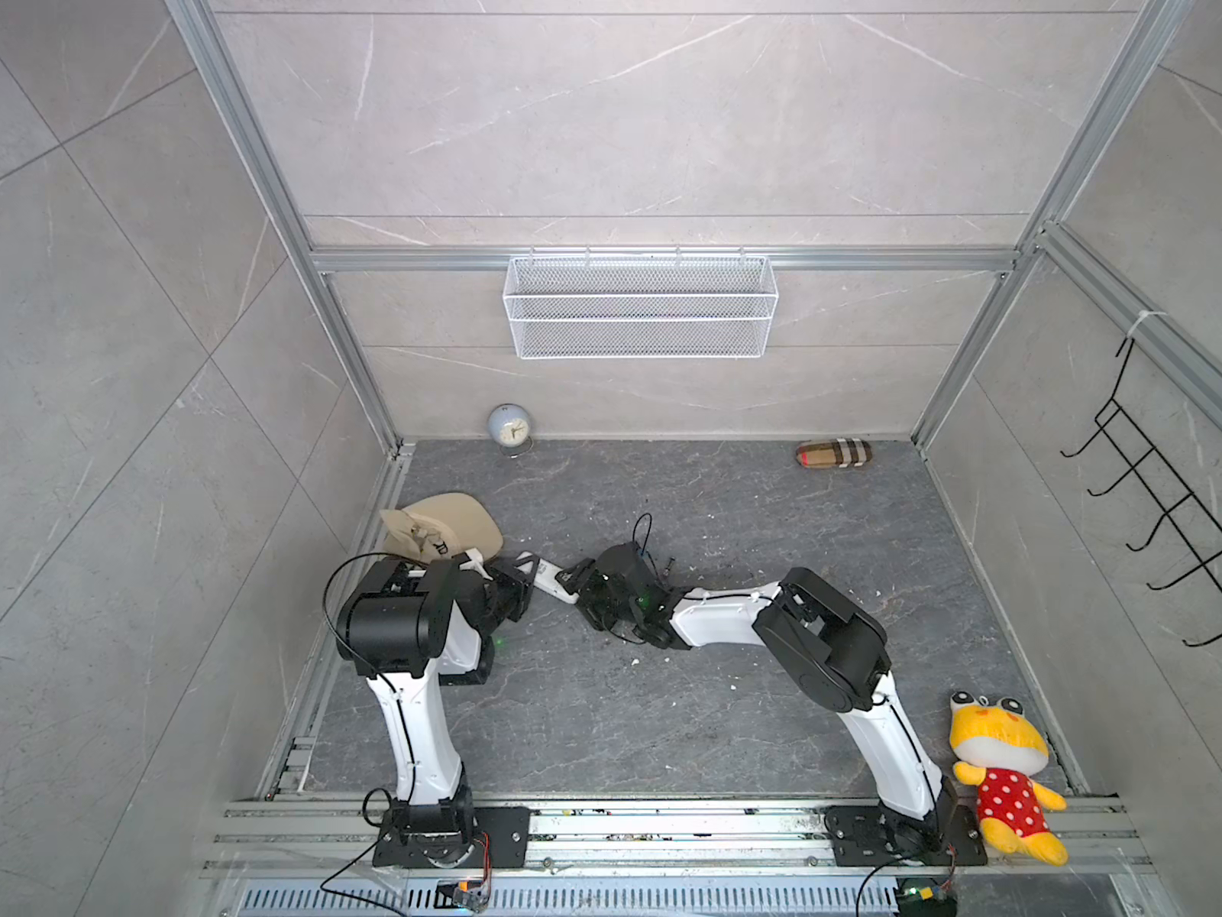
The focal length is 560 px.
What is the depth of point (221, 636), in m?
0.76
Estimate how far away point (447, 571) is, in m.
0.61
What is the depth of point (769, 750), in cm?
82.6
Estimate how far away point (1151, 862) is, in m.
0.74
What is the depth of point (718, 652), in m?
0.92
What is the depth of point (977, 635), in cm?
94.6
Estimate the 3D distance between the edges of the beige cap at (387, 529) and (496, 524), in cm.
19.5
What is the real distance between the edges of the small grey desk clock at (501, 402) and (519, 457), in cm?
12.5
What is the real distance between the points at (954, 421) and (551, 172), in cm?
95.2
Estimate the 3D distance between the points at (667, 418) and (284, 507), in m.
0.74
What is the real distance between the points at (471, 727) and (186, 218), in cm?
78.8
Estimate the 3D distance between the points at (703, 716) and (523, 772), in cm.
28.0
